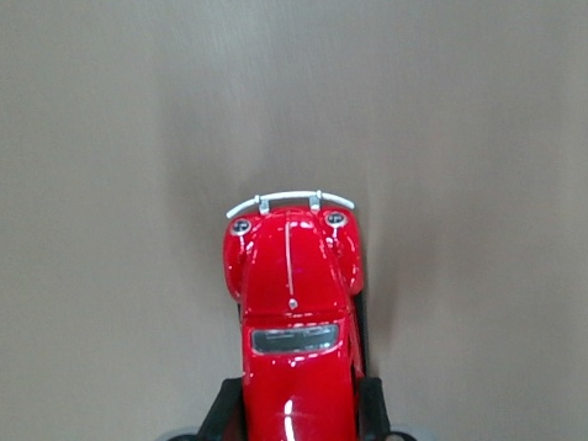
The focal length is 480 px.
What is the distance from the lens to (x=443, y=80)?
6.34 inches

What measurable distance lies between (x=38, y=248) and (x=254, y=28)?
0.11 m

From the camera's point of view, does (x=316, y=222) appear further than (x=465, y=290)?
No

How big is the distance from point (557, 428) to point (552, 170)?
0.10 metres

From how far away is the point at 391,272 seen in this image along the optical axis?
0.563ft

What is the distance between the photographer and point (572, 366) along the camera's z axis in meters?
0.17

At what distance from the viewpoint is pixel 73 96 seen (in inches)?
6.73

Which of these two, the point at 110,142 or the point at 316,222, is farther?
the point at 110,142

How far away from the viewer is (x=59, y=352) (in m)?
0.18

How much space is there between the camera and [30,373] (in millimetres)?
187

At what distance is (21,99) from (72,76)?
0.064 feet

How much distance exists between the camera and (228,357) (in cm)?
18.0

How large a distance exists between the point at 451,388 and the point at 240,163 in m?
0.12

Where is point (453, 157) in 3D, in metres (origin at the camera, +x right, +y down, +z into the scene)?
(0.056, -0.022, 0.164)

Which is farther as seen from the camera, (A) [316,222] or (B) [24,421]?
(B) [24,421]

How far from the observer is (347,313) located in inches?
5.76

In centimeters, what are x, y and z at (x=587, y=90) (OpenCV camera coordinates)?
(10.2, -4.5, 15.8)
